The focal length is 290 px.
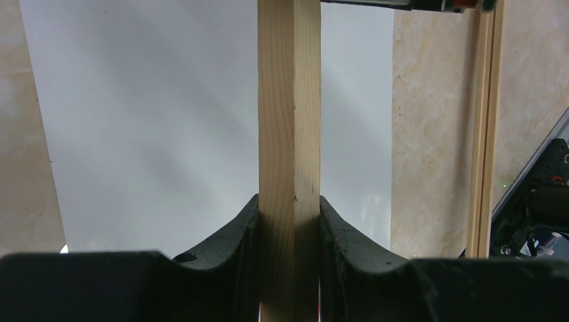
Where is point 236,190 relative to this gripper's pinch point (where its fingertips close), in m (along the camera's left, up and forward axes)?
(0.046, -0.006, 0.104)

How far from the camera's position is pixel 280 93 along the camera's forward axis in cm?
11.0

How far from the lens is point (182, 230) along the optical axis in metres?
0.240

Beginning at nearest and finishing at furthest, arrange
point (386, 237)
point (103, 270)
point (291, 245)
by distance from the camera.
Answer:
point (103, 270) → point (291, 245) → point (386, 237)

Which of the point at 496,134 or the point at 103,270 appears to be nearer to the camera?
the point at 103,270

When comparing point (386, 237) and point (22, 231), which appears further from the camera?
point (386, 237)

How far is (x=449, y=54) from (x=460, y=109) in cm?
6.7

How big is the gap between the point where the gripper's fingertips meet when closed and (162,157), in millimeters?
128

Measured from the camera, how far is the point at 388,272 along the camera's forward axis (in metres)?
0.043

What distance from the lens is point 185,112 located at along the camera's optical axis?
22.8 cm

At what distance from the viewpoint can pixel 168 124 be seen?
22.4 centimetres

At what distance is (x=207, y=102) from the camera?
0.233m

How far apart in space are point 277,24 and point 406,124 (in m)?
0.247

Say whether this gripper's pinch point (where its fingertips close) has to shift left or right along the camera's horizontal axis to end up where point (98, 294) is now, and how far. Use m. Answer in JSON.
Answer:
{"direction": "left", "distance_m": 0.020}

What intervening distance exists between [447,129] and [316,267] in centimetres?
30.0

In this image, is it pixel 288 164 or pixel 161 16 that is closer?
pixel 288 164

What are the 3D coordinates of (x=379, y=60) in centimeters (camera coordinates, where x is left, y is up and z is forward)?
(-9.1, 10.1, 29.1)

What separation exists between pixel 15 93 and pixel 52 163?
0.049 m

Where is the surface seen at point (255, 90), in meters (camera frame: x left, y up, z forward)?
(0.029, 0.060, 0.247)

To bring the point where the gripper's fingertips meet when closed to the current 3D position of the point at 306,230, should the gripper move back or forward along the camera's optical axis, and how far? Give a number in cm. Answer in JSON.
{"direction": "back", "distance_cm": 3.7}

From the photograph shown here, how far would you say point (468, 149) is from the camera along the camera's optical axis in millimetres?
362

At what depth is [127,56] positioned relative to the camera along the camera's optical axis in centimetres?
20.7

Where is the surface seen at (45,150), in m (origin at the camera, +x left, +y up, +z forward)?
(0.168, 0.007, 0.197)

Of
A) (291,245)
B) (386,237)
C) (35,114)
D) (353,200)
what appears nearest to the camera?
(291,245)

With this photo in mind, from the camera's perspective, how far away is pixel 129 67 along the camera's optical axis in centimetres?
20.9

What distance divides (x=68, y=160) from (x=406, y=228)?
1.098ft

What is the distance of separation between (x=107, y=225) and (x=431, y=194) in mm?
337
